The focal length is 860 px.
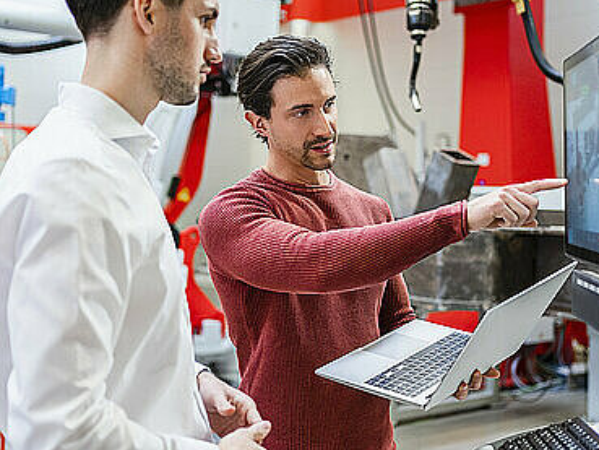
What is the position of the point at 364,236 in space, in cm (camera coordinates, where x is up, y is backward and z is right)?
(-2, -139, 11)

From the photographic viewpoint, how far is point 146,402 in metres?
1.04

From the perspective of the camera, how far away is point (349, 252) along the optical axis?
1380mm

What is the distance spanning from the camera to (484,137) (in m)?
4.83

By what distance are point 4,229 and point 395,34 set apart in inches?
215

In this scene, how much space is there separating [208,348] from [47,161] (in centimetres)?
415

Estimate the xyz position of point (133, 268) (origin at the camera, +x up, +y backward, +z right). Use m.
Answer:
(-0.05, -0.98, -0.19)

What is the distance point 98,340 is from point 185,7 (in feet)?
1.44

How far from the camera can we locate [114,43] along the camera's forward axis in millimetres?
1079

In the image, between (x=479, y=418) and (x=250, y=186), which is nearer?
(x=250, y=186)

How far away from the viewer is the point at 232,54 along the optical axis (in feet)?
14.9

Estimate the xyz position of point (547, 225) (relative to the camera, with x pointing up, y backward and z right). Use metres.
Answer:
(0.00, -3.38, 0.98)

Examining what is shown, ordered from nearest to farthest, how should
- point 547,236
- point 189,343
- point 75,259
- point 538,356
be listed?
point 75,259, point 189,343, point 547,236, point 538,356

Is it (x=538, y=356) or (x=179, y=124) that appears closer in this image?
(x=179, y=124)

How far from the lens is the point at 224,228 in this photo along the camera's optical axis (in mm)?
1541

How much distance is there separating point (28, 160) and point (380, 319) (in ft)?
3.18

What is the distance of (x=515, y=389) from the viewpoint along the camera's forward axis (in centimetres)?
526

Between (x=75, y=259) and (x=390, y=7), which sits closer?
(x=75, y=259)

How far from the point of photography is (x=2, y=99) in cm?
355

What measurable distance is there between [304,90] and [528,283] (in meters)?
2.24

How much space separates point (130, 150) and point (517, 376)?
4680mm

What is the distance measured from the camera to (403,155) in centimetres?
394

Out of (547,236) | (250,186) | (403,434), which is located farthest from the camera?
(403,434)
